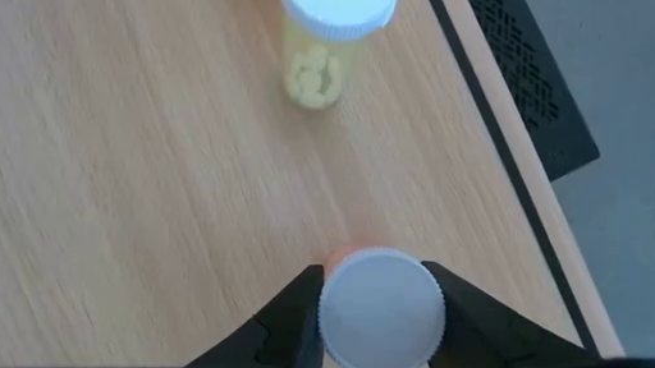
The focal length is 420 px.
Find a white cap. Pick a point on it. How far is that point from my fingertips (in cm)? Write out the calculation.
Where the fingertips would meet: at (368, 280), depth ≈ 10.9 cm
White cap: at (340, 9), depth ≈ 9.0 cm
Ahead = object depth - fingertip depth = 9.0 - 10.9 = -1.9 cm
Right of the fingertips ≈ -0.8 cm
Down from the fingertips ≈ -6.2 cm
Straight-line distance = sqrt(ahead^2 + right^2 + down^2) = sqrt((-1.9)^2 + (-0.8)^2 + (-6.2)^2) = 6.5 cm
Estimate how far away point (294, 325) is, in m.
0.077
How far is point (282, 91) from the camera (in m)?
0.149
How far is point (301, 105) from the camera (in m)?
0.149
